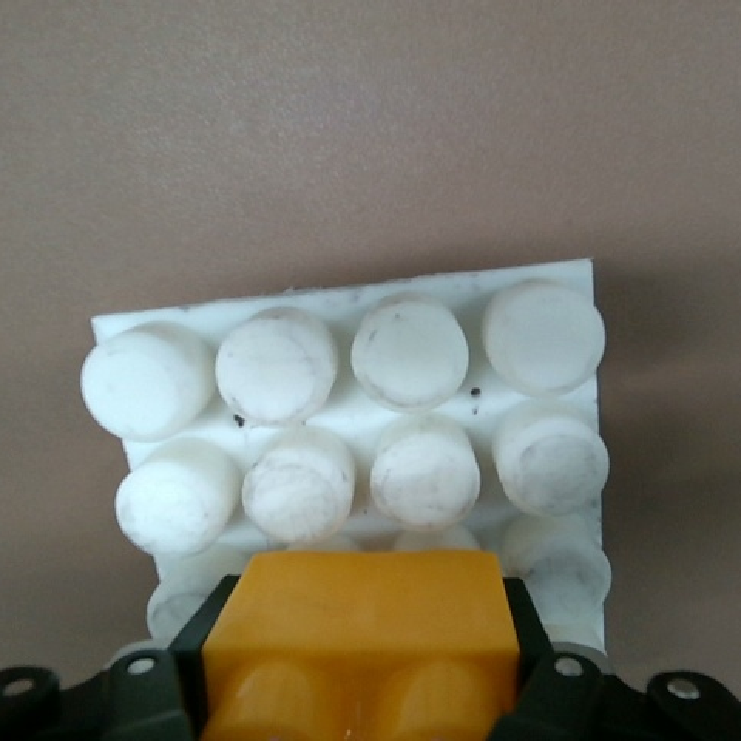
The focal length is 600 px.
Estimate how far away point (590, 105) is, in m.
0.142
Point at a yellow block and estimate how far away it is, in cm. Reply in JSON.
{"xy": [332, 647], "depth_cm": 11.0}
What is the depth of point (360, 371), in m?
0.133
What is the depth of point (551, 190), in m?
0.147
